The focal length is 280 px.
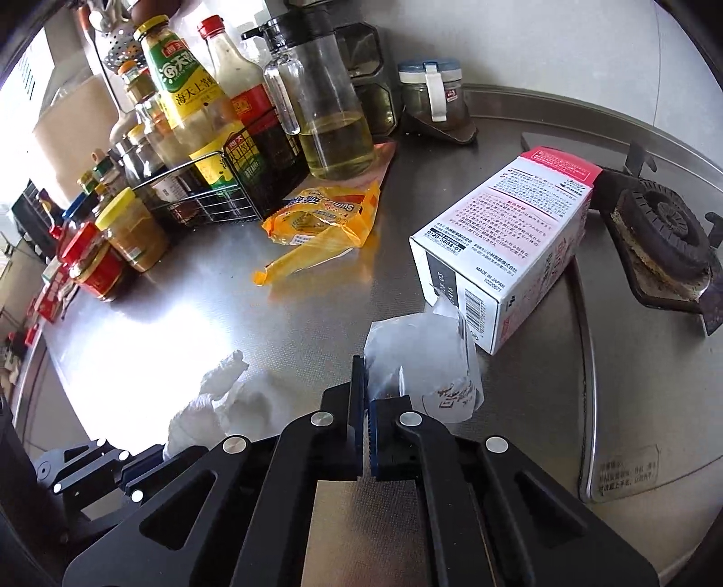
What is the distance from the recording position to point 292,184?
309mm

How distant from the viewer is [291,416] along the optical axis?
15.5 centimetres

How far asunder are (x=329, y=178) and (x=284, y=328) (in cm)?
18.4

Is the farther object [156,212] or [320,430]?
[156,212]

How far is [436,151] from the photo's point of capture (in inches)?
11.61

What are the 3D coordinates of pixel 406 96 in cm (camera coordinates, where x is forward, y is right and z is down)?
(28.9, 6.0, -25.9)

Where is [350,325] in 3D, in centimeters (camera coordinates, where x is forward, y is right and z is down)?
(18.3, -0.6, 1.9)

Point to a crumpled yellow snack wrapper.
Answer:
(321, 226)

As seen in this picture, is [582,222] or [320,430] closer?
[320,430]

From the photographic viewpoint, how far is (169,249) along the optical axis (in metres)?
0.321

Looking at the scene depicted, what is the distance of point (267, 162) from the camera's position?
0.274 meters

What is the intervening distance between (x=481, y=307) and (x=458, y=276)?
0.018 metres

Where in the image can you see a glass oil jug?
[326,113]

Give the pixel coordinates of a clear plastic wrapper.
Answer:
(425, 361)

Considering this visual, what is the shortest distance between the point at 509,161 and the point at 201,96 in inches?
12.98

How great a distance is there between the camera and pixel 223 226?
1.007 feet

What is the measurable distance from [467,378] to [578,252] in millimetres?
144

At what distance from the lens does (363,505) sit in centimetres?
11.5

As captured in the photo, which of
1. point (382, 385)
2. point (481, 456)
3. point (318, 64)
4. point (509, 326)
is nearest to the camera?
point (481, 456)

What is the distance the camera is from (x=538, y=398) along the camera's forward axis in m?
0.125

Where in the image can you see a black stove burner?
[669, 239]

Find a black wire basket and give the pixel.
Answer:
(217, 199)
